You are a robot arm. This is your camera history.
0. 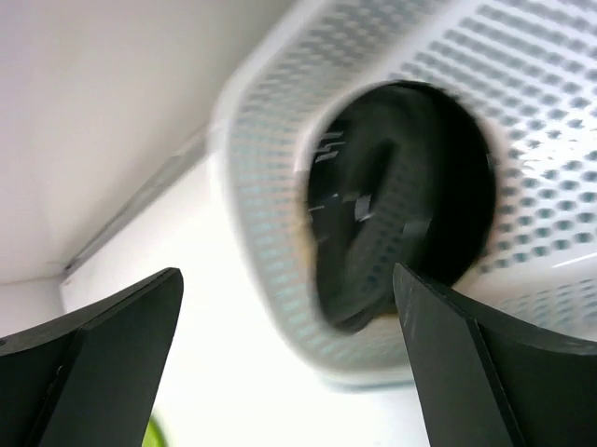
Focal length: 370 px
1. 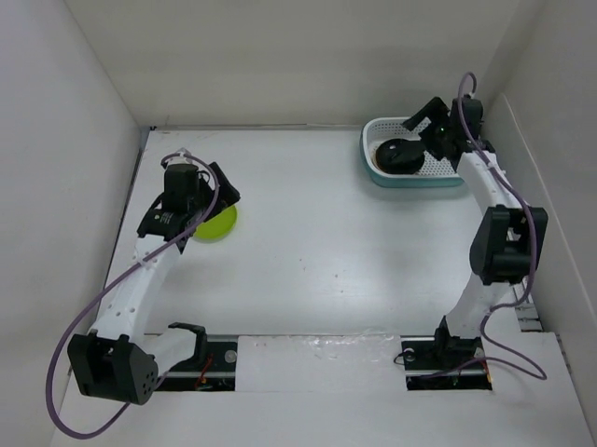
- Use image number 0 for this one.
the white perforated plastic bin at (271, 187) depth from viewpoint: 32.7 cm.
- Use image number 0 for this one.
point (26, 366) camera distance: 6.5 cm.
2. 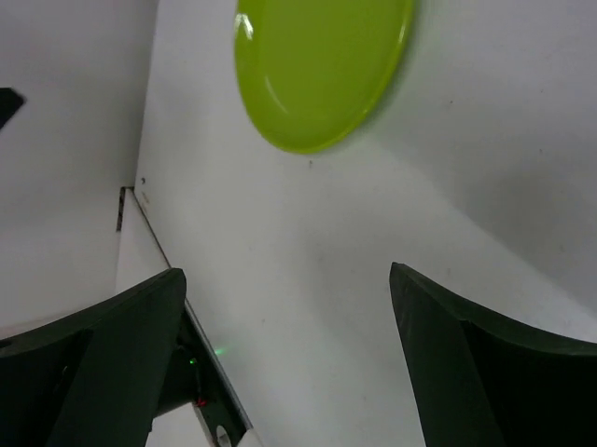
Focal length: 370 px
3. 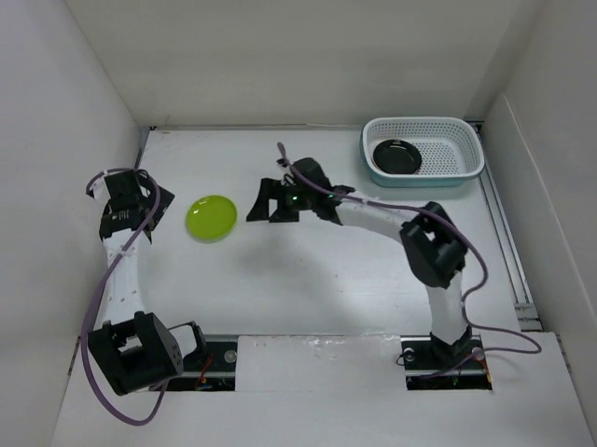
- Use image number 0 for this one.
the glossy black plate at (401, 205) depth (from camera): 24.6 cm.
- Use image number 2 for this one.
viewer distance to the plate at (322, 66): 20.8 cm.
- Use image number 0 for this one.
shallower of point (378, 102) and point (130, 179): Point (378, 102).
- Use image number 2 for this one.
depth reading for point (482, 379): 7.3 cm.
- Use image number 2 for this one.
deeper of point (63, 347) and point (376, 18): Point (376, 18).
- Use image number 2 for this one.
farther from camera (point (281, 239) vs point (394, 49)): Point (281, 239).
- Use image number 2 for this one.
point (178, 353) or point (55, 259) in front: Point (178, 353).
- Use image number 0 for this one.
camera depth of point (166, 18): 29.6 cm.
